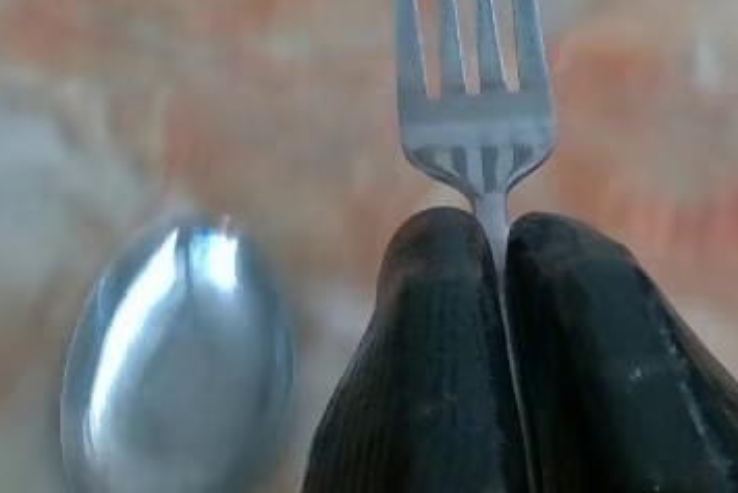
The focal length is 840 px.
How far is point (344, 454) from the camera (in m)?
0.064
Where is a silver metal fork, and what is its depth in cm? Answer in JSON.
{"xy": [481, 136], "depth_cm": 12.3}
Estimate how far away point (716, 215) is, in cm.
20.4
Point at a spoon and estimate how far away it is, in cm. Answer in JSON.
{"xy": [175, 392], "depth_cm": 15.1}
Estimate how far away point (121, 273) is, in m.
0.174
